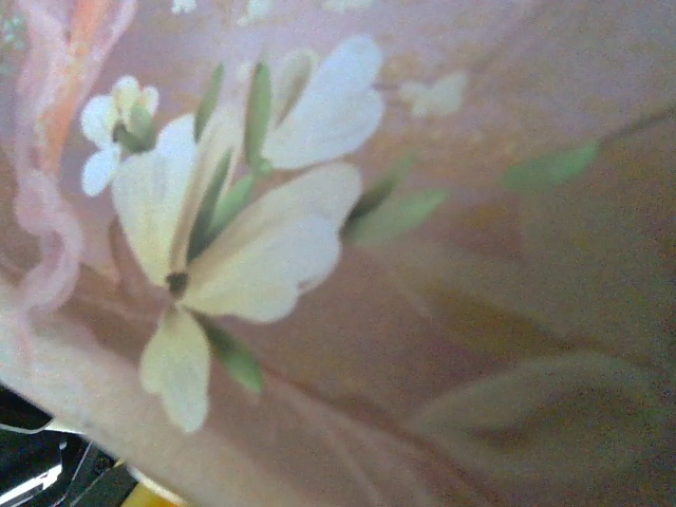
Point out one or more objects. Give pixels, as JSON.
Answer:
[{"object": "box", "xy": [421, 317]}]

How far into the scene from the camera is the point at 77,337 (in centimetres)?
12.3
